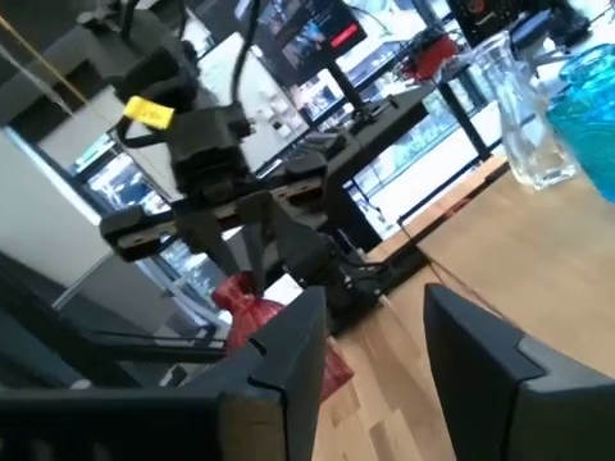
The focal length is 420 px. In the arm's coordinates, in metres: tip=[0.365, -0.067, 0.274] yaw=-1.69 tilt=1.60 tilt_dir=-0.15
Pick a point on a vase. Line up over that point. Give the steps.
Vase: pixel (614, 114)
Going straight down, the gripper lands: below the image
Gap right in the image ≈ 0.150 m
Gap up in the image ≈ 0.155 m
Image right, in the arm's axes = (cos(yaw), sin(yaw)) = (cos(-1.69), sin(-1.69)) = (-0.119, -0.993)
Image up, in the arm's axes = (-sin(yaw), cos(yaw)) = (0.993, -0.119)
Move = gap right · image right + gap up · image up = 0.150 · (-0.119, -0.993) + 0.155 · (0.993, -0.119) = (0.136, -0.167) m
New position = tip + move = (0.365, -0.067) + (0.136, -0.167) = (0.501, -0.234) m
Distance to move = √(0.136² + (-0.167)²) = 0.215 m
Lined up already (within 0.02 m)? 0.215 ≥ 0.02, so no
